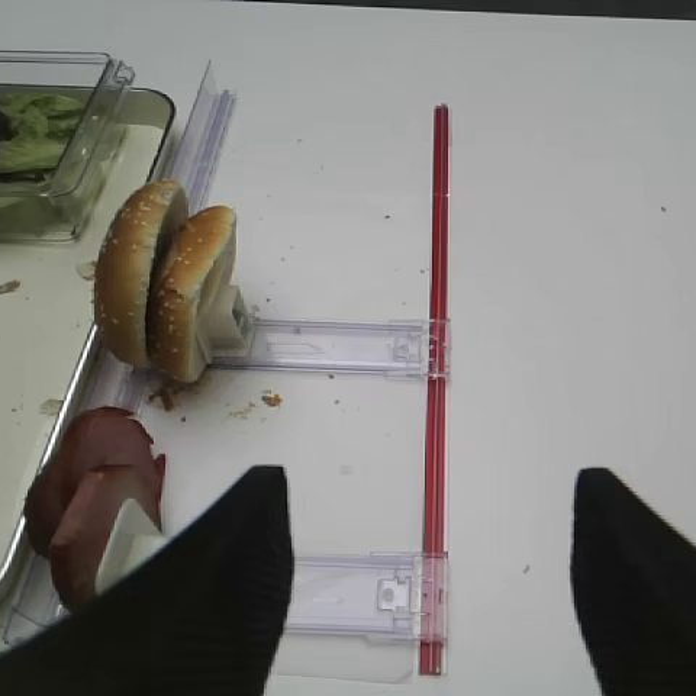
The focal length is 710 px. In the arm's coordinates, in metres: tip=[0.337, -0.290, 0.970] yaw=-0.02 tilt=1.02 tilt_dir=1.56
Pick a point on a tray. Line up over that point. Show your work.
Tray: at (31, 341)
Where the gripper would land: below the image
Gap right in the image ≈ -0.226 m
Gap up in the image ≈ 0.188 m
Image right, in the arm's axes = (cos(yaw), sin(yaw)) = (cos(-0.02), sin(-0.02)) = (1.000, -0.020)
Image up, in the arm's axes = (-sin(yaw), cos(yaw)) = (0.020, 1.000)
Move = gap right · image right + gap up · image up = -0.226 · (1.000, -0.020) + 0.188 · (0.020, 1.000) = (-0.222, 0.193) m
New position = tip + move = (0.337, -0.290) + (-0.222, 0.193) = (0.115, -0.097) m
Length of the move = √((-0.222)² + 0.193²) = 0.294 m
Lined up before the move (within 0.02 m)? 0.294 ≥ 0.02, so no
